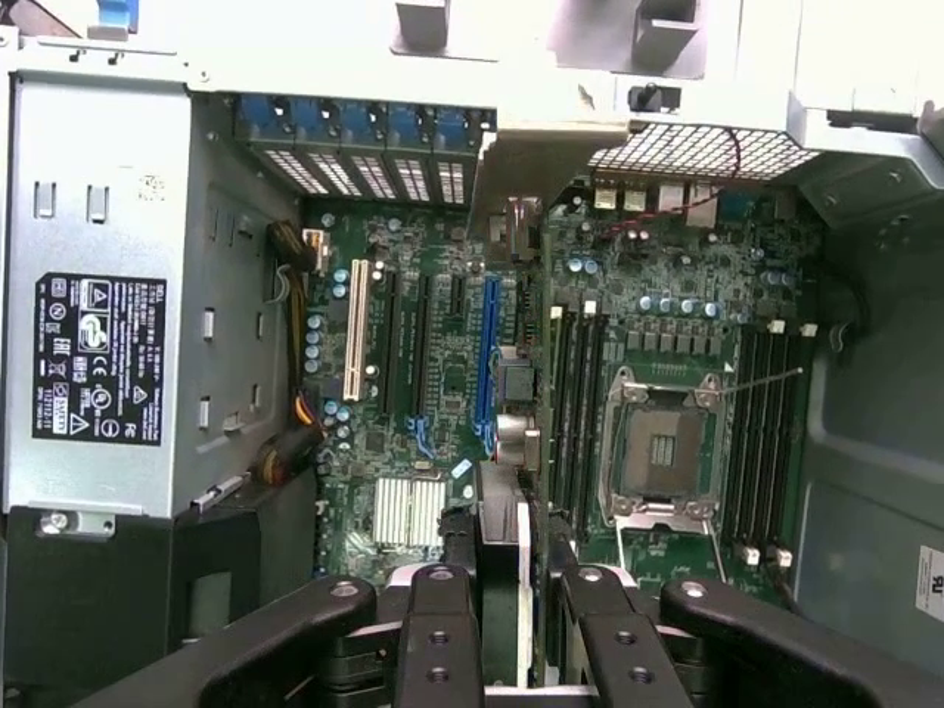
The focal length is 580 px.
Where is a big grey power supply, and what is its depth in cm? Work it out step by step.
Pixel: (105, 295)
Endpoints: (141, 513), (154, 94)
Span in pixels = √((154 − 141)² + (513 − 94)²) = 419 px
Actual span ≈ 16.1 cm
Distance from the camera = focal length × actual span ÷ span in pixels = 580 × 16.1 ÷ 419 = 22.3 cm
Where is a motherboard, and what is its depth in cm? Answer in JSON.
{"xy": [428, 382], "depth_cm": 36.6}
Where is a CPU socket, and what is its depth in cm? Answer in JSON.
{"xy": [655, 441], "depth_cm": 36.7}
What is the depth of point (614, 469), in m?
0.368
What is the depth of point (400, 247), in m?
0.363
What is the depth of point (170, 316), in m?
0.221
